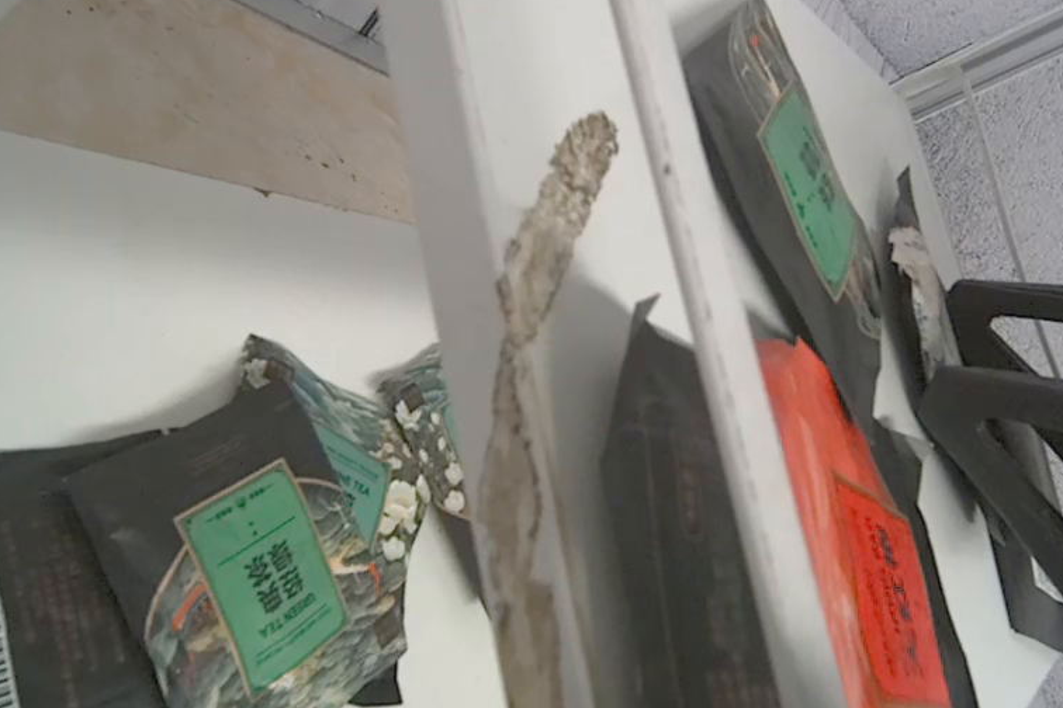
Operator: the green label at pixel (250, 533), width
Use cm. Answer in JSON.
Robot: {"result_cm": 3.2}
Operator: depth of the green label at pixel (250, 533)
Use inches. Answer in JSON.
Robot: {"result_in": 10.0}
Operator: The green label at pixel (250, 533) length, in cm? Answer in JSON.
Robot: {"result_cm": 4.8}
